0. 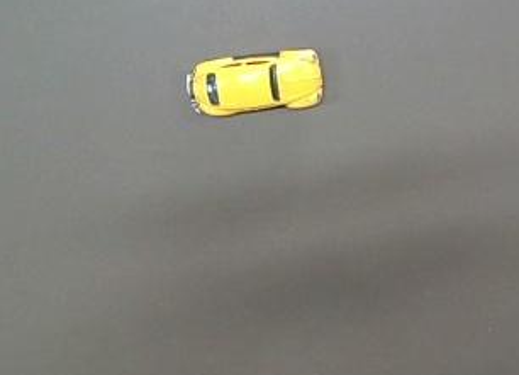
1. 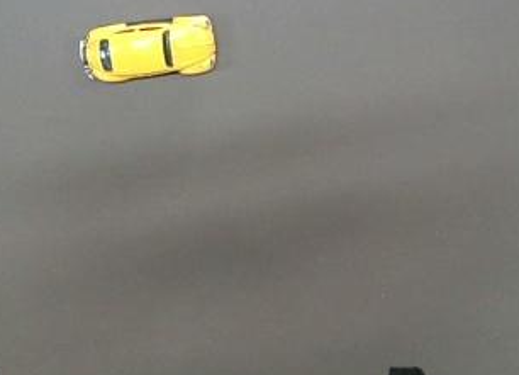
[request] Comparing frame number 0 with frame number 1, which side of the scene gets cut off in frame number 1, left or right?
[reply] left
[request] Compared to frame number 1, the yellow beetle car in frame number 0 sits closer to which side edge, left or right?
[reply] right
